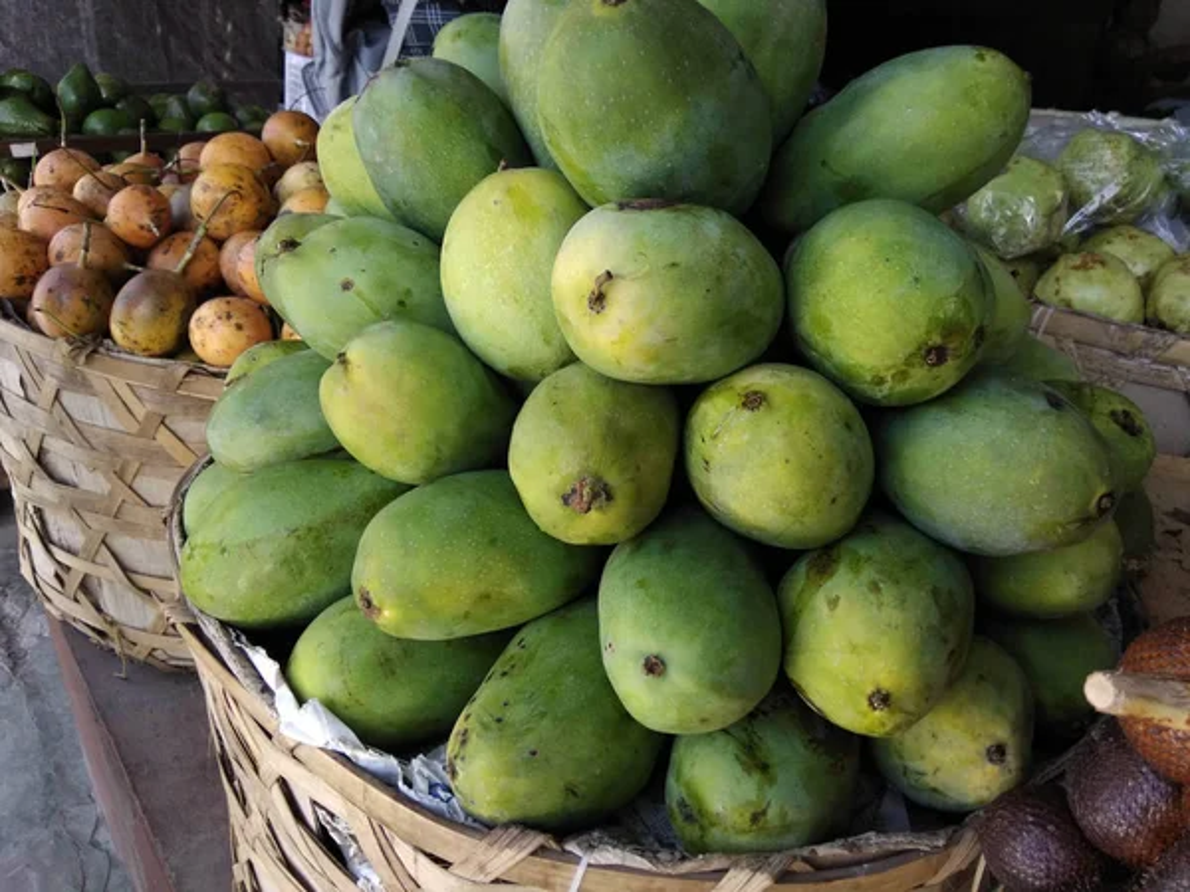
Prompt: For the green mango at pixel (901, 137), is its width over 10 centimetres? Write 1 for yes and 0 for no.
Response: 0

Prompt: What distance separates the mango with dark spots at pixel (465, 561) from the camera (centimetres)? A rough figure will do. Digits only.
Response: 66

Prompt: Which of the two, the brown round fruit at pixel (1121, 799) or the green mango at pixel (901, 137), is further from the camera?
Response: green mango

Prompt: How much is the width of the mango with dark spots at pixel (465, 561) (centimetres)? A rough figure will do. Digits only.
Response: 7

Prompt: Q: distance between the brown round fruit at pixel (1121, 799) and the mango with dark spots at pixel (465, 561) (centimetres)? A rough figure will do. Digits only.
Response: 30

